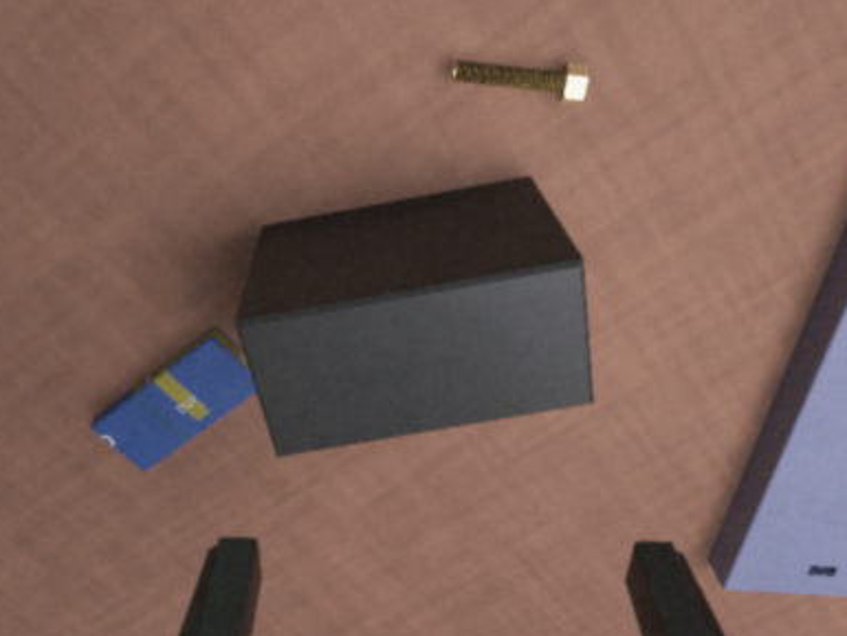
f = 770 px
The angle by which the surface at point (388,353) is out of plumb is 90°.
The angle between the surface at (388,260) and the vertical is 0°.
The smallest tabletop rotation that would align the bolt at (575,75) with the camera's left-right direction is 8°.
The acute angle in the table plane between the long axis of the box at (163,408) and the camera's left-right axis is 37°.
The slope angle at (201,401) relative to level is 0°.
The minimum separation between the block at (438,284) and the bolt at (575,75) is 22 mm.
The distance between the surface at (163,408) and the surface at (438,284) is 116 mm.
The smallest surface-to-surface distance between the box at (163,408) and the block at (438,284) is 15 mm.
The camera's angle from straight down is 29°.
